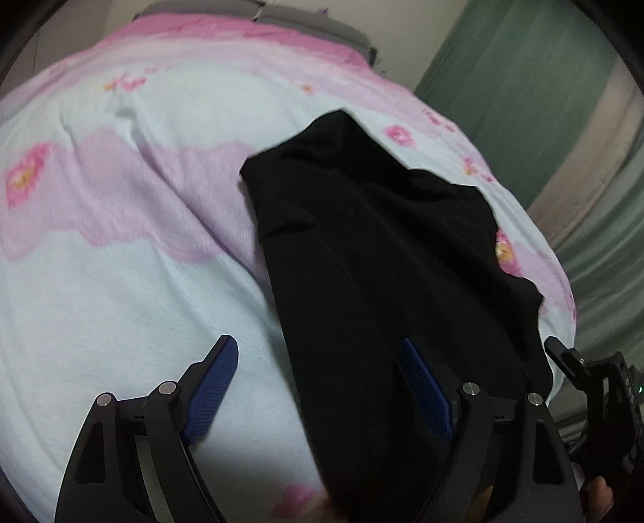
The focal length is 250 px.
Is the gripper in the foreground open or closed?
The gripper is open, with a wide gap between its two fingers.
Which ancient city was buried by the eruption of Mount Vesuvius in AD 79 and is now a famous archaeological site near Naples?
Pompeii
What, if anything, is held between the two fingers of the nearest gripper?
Nothing is clamped between its fingers, though one of them is over or against the black cloth.
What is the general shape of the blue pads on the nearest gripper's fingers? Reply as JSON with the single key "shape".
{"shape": "elongated with rounded ends"}
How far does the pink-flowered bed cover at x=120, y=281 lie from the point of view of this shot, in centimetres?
Approx. 9.9cm.
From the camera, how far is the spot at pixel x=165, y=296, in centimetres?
Approx. 10.8cm.
